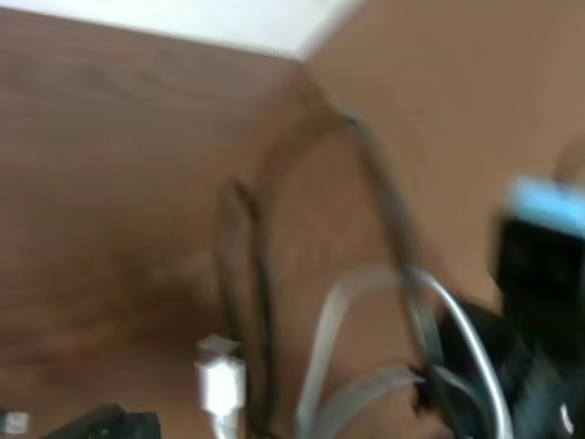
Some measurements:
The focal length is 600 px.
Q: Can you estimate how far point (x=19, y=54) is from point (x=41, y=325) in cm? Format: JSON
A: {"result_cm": 29}
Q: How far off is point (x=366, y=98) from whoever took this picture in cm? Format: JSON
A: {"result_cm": 100}
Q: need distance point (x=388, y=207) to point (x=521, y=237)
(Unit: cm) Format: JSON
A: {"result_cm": 72}
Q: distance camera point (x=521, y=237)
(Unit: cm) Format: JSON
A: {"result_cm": 23}
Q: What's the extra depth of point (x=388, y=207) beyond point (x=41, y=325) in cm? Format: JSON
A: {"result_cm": 50}
